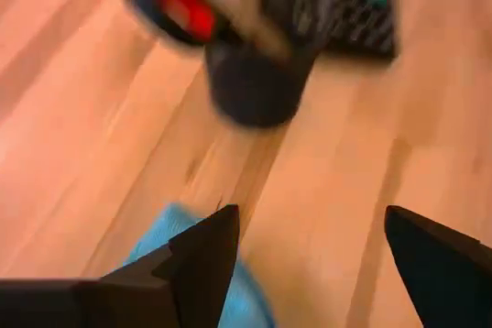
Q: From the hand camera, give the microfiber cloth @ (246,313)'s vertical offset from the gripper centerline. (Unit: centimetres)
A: 11.5 cm down.
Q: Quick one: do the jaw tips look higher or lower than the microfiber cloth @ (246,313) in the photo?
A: Higher.
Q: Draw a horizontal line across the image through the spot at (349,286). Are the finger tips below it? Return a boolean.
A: False.
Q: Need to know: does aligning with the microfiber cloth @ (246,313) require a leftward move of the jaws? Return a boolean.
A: True
